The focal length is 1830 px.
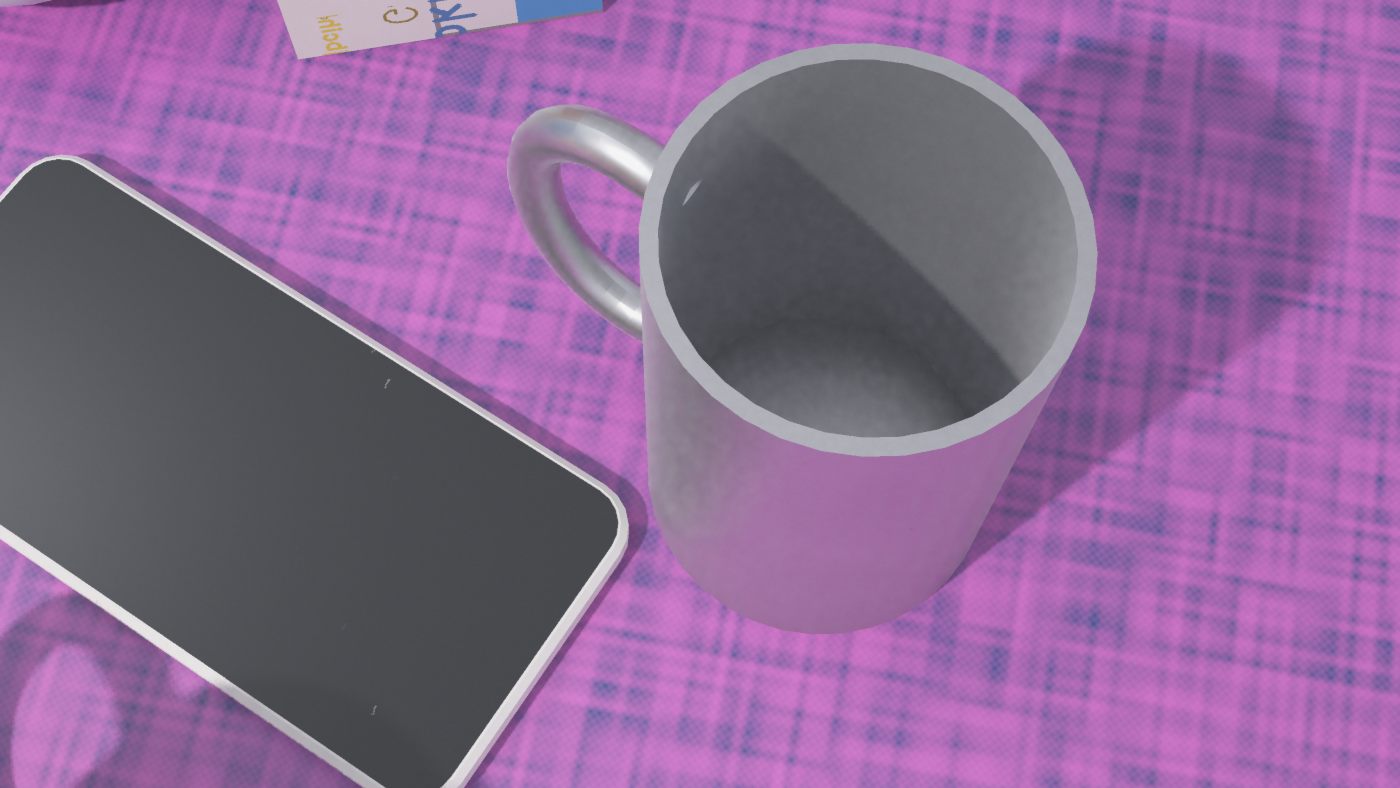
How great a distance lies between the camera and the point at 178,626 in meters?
0.362

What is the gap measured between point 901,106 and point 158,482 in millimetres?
171

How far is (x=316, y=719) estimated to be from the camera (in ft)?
1.167

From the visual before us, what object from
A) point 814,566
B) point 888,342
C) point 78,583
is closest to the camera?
point 814,566

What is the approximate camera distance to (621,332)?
1.297ft

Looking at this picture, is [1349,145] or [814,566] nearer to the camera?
[814,566]

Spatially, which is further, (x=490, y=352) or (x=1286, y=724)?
(x=490, y=352)

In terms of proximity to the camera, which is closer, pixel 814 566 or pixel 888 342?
pixel 814 566

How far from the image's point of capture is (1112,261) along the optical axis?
403 mm

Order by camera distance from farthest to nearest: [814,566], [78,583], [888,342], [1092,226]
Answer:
[888,342] > [78,583] > [814,566] > [1092,226]

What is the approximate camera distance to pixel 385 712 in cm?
35.6

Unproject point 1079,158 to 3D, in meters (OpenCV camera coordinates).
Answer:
(0.085, -0.053, 0.412)

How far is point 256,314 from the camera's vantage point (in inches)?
15.23

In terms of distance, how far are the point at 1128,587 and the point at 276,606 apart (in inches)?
6.78

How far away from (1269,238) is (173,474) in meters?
0.241

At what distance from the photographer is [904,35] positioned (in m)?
0.424

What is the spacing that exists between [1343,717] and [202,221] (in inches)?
10.32

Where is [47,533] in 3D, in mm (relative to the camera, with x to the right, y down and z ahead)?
(-131, 28, 369)

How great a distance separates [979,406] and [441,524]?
0.111 meters

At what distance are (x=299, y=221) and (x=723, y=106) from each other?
0.475 ft

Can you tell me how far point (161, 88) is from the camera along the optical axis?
1.365 ft

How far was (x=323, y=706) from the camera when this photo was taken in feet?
1.170

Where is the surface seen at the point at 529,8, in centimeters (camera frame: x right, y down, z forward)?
(-3.9, -8.8, 41.7)
